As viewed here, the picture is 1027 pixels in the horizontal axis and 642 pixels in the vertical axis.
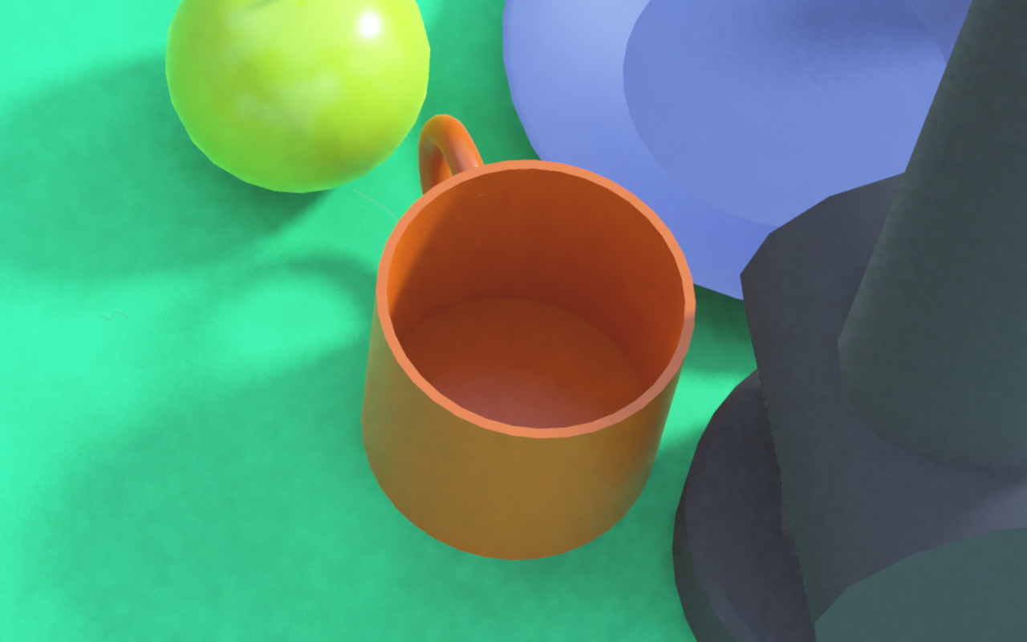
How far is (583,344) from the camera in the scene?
95.1cm

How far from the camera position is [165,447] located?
924 millimetres

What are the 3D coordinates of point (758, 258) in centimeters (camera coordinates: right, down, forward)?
(6.9, -1.8, 85.3)

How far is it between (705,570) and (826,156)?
0.570ft

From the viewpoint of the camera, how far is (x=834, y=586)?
2.632 ft

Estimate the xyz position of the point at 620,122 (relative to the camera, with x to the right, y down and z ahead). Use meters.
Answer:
(0.035, -0.065, 0.991)

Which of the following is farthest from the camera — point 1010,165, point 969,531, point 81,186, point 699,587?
point 81,186

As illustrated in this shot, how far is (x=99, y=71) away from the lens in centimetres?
98.8

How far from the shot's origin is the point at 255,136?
0.921 m

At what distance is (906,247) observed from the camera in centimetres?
74.2

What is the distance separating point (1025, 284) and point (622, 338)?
0.823 ft

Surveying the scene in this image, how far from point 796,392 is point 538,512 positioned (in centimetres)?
10.0

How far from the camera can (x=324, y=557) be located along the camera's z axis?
0.911 m

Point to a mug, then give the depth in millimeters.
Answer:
[521, 346], 948 millimeters

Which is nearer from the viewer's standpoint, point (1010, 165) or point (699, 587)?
point (1010, 165)

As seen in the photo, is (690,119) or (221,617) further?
(690,119)

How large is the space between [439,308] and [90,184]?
0.391 ft

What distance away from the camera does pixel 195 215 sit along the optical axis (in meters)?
0.965
